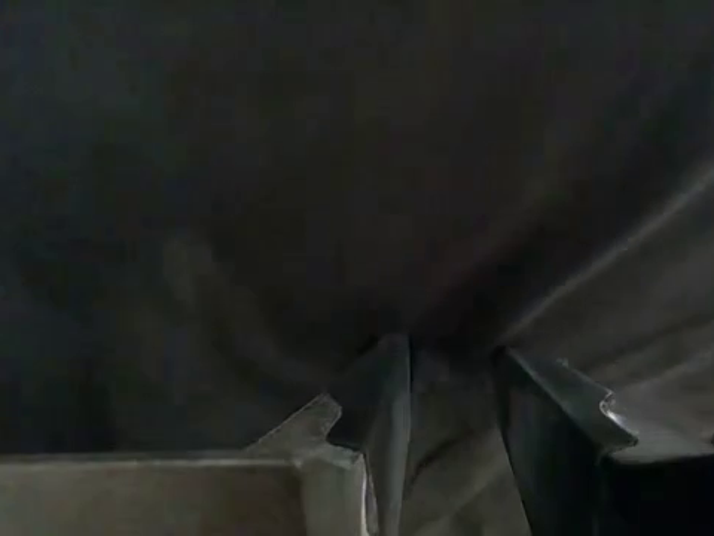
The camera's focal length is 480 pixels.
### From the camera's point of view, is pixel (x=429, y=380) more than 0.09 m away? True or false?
true

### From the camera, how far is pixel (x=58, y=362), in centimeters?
About 11.4 cm.

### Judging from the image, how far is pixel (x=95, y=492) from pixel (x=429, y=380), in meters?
Just about 0.089 m.

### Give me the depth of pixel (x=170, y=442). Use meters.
It's roughly 0.121 m from the lens.

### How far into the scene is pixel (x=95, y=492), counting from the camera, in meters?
Roughly 0.038 m from the viewpoint.

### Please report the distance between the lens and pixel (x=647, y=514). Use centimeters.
Roughly 4.6 cm.

